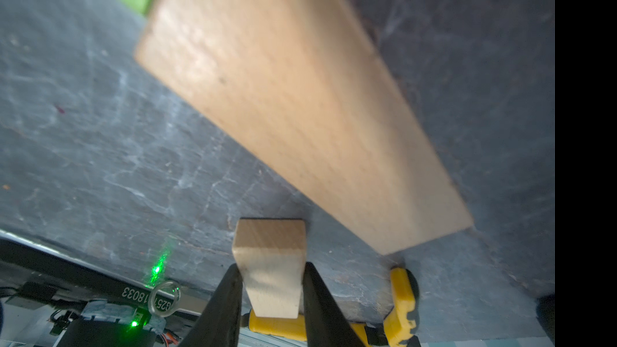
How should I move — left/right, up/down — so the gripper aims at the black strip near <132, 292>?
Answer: 98 mm left, 44 mm down
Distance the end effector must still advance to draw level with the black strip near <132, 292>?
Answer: 21 mm
